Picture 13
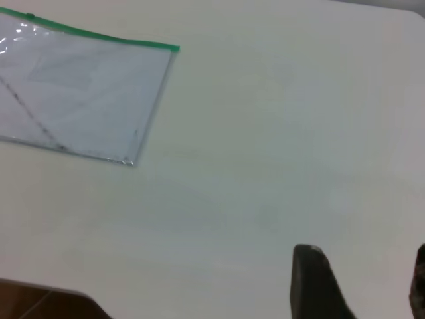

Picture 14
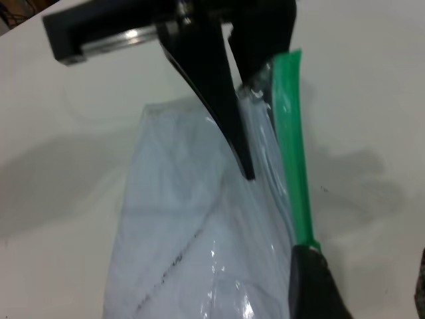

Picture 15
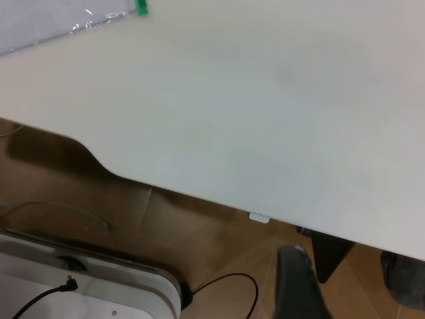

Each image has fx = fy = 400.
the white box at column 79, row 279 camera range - 98.8 centimetres
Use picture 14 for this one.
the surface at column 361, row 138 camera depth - 33.8 centimetres
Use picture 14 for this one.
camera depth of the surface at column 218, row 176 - 35.6 centimetres
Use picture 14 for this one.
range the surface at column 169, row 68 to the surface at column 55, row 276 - 25.2 centimetres
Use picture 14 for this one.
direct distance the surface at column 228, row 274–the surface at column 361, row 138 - 15.7 centimetres
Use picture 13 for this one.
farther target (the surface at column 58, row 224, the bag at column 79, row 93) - The bag at column 79, row 93
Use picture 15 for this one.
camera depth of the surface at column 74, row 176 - 124.1 centimetres
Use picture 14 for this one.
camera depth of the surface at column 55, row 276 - 35.8 centimetres
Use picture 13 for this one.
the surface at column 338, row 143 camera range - 55.9 centimetres
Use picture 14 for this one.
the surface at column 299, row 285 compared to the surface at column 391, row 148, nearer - The surface at column 299, row 285
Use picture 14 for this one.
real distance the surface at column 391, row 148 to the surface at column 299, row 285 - 25.9 centimetres
